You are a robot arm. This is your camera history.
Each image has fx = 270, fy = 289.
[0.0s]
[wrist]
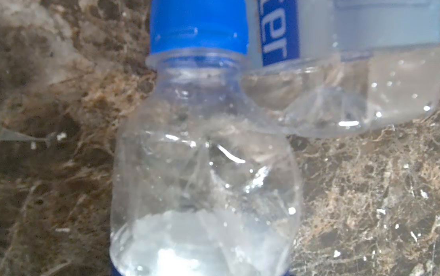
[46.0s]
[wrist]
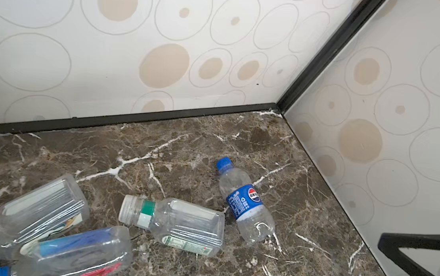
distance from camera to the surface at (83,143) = 45.4 cm
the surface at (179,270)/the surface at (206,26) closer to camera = The surface at (179,270)
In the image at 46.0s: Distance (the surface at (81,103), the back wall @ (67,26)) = 15.5 cm
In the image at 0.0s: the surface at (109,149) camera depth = 9.9 cm
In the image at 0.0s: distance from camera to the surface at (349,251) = 16.3 cm
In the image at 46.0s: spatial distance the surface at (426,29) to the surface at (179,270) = 63.7 cm
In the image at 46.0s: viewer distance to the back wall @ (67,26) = 37.1 cm
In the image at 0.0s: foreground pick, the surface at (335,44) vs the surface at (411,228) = The surface at (335,44)
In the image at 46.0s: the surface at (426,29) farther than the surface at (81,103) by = 8.1 cm
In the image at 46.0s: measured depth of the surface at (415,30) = 58.3 cm
